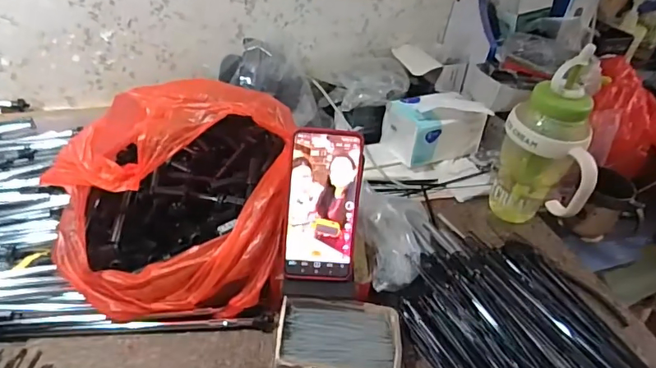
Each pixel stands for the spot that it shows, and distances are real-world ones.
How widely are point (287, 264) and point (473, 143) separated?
1.469ft

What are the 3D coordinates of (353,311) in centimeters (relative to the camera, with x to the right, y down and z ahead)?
(3.0, 14.7, 55.2)

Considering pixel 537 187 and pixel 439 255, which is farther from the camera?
pixel 537 187

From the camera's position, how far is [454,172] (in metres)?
0.80

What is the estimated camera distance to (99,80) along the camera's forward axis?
75.8 cm

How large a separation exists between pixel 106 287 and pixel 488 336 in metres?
0.41

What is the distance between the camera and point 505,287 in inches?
22.79

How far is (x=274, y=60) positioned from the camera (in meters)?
0.74

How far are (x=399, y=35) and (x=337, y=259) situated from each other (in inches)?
21.33

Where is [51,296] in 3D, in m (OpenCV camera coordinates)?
(-0.317, 0.130, 0.550)

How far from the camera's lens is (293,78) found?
75.0 cm

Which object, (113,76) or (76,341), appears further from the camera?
(113,76)

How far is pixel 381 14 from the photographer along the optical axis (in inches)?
33.94

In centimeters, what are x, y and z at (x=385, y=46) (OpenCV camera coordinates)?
(10.9, -26.2, 91.3)

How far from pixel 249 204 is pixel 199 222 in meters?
0.09

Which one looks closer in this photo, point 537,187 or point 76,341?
point 76,341

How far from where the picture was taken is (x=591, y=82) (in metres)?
0.80

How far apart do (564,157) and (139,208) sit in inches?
22.09

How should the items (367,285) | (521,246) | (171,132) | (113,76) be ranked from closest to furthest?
1. (171,132)
2. (367,285)
3. (521,246)
4. (113,76)

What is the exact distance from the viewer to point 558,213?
2.226 ft

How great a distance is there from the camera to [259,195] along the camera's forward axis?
52.8 centimetres

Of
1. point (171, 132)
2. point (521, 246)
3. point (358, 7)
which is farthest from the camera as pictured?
point (358, 7)

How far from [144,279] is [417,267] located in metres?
0.32
